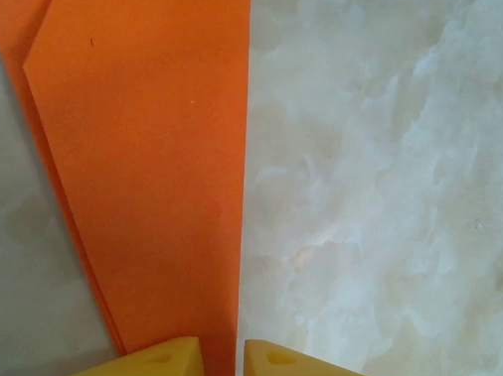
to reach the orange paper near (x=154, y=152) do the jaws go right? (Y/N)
N
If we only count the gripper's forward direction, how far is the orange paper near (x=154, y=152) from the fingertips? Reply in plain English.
1.3 cm.
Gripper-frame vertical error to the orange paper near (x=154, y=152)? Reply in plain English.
Shift 4.7 cm up.
